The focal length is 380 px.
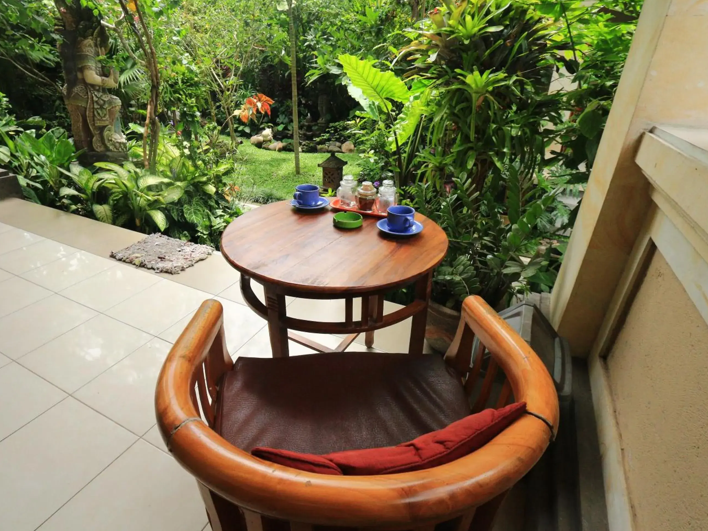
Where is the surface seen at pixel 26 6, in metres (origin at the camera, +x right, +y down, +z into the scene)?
(-3.67, -2.90, 4.08)

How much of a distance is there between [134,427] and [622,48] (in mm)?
2184

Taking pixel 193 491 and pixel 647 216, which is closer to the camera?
pixel 647 216

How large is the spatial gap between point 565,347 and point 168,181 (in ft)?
10.4

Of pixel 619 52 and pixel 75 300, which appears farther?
pixel 75 300

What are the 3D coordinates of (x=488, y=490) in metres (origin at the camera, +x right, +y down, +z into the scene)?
(0.16, 0.26, 0.46)

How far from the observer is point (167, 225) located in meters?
3.04

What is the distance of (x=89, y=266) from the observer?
2437 millimetres

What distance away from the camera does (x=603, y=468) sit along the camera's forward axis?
96 cm

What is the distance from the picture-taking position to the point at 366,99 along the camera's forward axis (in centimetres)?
262

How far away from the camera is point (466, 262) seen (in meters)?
1.67

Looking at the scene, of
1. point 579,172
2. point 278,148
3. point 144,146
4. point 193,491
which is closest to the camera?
point 193,491

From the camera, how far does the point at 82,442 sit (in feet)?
4.36

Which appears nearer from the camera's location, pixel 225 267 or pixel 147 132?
pixel 225 267

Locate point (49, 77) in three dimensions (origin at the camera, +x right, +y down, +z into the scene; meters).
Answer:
(-4.19, -2.58, 5.03)

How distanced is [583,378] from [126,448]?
1.54 metres

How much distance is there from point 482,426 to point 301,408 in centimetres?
51

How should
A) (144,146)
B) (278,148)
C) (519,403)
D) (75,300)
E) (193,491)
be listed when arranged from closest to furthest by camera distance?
(519,403) < (193,491) < (75,300) < (144,146) < (278,148)

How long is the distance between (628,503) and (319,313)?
5.02 feet

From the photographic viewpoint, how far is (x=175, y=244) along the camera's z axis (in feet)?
8.98

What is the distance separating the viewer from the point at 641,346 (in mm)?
903

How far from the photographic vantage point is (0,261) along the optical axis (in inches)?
95.0

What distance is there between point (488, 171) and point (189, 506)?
1942 mm
